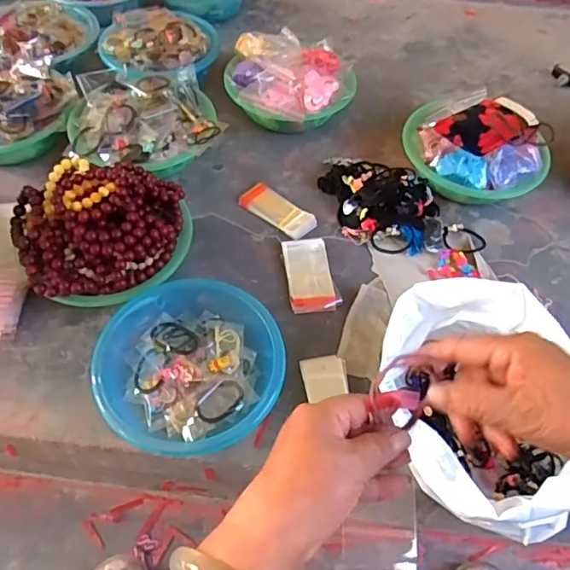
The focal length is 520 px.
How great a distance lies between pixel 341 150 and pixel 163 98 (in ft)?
1.078

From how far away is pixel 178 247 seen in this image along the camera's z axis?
73.5 centimetres

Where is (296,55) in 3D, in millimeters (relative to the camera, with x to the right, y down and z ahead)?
(21, -427, 971)

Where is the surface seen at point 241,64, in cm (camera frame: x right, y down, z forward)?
(-8.0, -41.0, 96.7)

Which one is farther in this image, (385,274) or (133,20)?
(133,20)

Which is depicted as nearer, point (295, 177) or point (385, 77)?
point (295, 177)

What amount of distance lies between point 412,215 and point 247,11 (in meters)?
0.739

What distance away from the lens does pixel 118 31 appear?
1.008 meters

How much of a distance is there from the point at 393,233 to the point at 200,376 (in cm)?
37.8

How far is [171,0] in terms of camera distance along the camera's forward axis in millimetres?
1152

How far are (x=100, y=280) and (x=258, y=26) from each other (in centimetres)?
82.5

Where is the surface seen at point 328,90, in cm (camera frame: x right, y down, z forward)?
(7.7, -34.2, 91.7)

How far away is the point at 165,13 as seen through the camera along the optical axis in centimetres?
106.0

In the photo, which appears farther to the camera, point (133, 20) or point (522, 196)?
point (133, 20)

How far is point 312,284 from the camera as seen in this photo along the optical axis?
77.5 centimetres

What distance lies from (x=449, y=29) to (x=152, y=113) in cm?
78.8

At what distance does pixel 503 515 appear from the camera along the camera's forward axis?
49.3 centimetres

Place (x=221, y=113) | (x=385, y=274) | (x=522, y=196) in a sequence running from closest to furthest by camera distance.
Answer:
(x=385, y=274)
(x=522, y=196)
(x=221, y=113)

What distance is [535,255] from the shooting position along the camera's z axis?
84.4 cm

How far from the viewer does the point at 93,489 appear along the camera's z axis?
77.8 cm

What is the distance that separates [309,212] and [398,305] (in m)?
0.282

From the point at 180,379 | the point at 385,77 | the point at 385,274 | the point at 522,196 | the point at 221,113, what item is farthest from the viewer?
the point at 385,77

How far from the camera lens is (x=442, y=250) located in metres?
0.810
